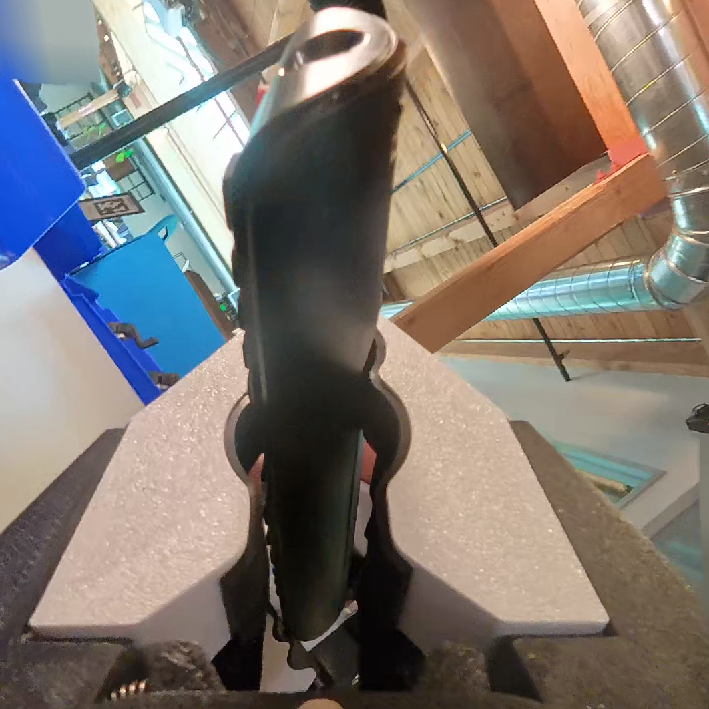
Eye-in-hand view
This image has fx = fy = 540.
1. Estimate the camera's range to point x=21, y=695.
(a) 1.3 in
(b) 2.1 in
(b) 2.1 in
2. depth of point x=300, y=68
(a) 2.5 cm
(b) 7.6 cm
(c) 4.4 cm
(b) 7.6 cm
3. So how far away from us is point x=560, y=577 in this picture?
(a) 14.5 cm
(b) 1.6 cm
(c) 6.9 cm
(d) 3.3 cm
(c) 6.9 cm
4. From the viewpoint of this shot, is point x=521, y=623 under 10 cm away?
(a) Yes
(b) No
(a) Yes
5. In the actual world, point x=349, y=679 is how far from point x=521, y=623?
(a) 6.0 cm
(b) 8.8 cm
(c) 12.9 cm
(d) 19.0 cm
(d) 19.0 cm
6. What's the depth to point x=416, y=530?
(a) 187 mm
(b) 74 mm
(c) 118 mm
(b) 74 mm
